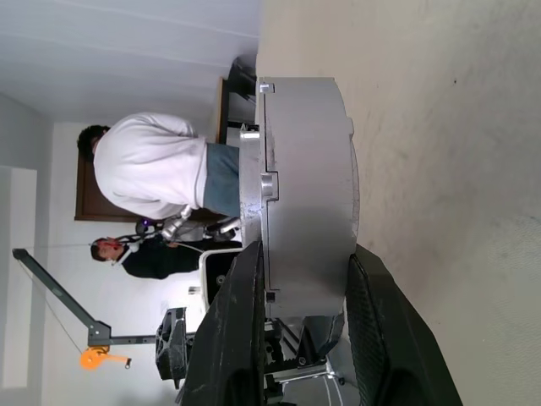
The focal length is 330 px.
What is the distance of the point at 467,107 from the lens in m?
0.172

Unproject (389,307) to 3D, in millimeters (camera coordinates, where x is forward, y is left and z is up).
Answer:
(71, -26, -23)

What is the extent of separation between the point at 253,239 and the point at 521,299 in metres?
0.120

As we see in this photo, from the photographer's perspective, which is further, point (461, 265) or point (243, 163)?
point (461, 265)

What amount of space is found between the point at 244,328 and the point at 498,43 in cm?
17.4

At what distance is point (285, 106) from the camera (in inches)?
3.71

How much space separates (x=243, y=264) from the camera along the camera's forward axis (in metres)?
0.082

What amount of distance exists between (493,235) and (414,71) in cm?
12.1

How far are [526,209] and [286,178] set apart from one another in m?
0.114

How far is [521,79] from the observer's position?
14.2 cm

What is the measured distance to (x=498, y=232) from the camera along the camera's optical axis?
14.9 centimetres

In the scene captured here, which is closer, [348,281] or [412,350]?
[412,350]

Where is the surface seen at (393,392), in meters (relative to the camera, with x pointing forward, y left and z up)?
(0.063, -0.024, -0.037)

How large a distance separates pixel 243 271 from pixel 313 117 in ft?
0.152

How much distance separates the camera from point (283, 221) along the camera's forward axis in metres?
0.087

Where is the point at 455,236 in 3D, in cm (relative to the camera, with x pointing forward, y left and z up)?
(17.4, -10.0, -1.9)

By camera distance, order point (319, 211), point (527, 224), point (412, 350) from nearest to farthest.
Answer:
point (412, 350)
point (319, 211)
point (527, 224)

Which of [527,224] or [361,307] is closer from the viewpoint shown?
[361,307]

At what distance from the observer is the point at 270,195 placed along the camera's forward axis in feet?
0.284

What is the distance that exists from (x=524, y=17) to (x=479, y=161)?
6.3 cm

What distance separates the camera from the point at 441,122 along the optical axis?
7.52 inches

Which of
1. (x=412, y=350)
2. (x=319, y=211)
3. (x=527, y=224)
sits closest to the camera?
(x=412, y=350)

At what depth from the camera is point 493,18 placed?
15.6 centimetres
